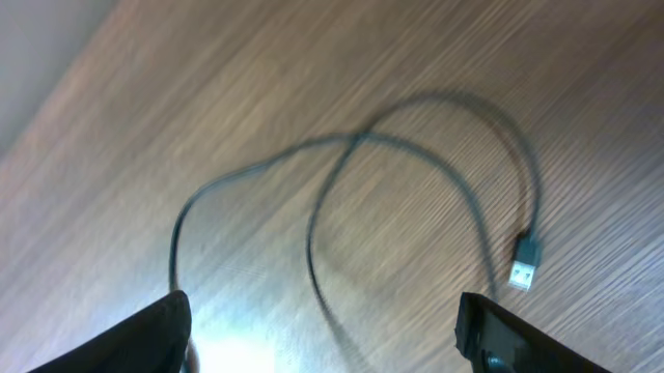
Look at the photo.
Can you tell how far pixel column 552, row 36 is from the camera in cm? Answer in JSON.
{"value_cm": 22.0}
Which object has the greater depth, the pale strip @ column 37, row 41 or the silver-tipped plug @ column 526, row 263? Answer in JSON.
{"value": "pale strip"}
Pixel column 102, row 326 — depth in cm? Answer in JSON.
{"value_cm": 28.7}
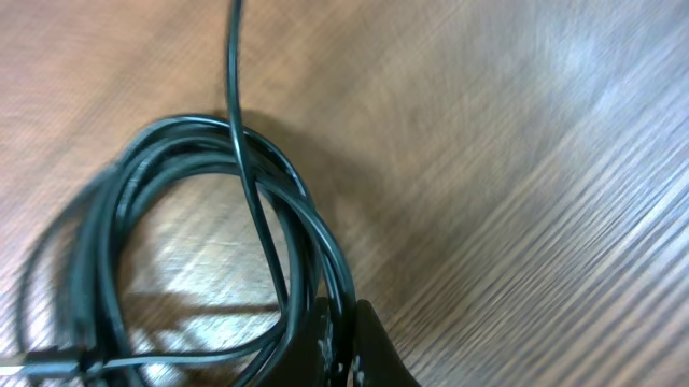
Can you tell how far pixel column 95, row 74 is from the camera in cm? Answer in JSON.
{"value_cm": 14.1}
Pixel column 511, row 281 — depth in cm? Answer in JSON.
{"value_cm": 11.6}
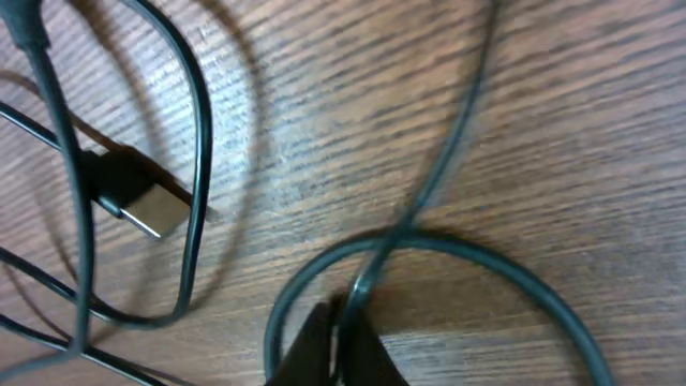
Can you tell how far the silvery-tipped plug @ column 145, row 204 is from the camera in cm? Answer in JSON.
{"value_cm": 9.8}
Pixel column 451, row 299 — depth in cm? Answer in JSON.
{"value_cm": 8.7}
